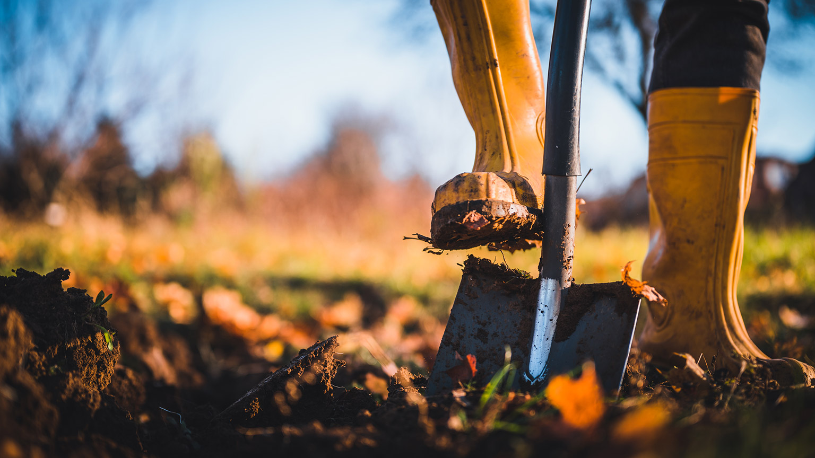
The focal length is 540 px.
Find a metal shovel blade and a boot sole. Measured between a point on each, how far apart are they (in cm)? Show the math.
Metal shovel blade: pixel (512, 321), depth ~ 64.0 cm
Boot sole: pixel (486, 225), depth ~ 56.6 cm
Offset across the image ~ 12.2 cm
Depth offset = 64.0 - 56.6 = 7.4 cm
Total distance = sqrt(offset across the image**2 + depth offset**2) = sqrt(12.2**2 + 7.4**2) = 14.3 cm
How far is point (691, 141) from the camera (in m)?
0.712
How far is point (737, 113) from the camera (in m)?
0.697
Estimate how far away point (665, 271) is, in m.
0.742
